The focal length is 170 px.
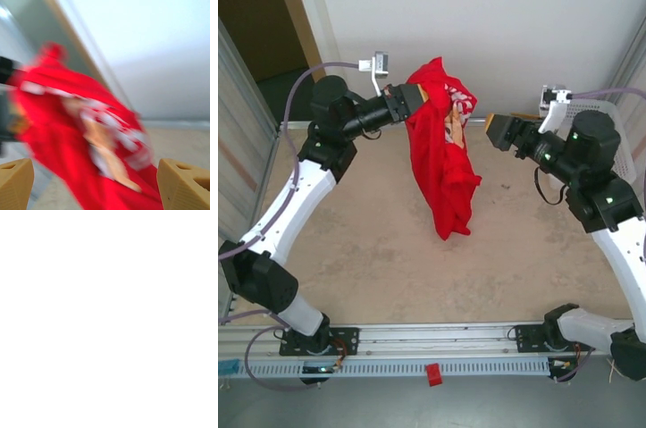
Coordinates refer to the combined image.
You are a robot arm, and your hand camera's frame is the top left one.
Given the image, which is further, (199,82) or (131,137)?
(199,82)

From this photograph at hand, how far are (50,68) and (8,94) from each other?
0.068 metres

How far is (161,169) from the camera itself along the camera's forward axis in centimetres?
9.1

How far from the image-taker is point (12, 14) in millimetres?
783

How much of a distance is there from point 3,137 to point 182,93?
2.097 ft

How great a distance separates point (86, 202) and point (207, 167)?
434 millimetres

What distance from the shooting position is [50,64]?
0.632 feet

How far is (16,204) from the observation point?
7.5cm

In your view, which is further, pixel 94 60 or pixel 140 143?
pixel 94 60

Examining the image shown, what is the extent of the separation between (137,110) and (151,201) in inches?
26.54

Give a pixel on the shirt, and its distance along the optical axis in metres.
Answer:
[82,140], 0.213 metres

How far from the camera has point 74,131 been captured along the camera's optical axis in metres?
0.201

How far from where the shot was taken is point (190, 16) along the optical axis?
0.492 meters

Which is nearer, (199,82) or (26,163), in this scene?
(26,163)

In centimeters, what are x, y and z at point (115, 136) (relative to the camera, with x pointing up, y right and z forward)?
(-3.8, 1.2, 21.0)

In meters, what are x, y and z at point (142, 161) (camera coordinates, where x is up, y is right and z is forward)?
(-0.076, 0.050, 0.235)

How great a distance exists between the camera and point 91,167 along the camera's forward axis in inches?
8.94

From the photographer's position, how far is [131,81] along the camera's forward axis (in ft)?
2.529
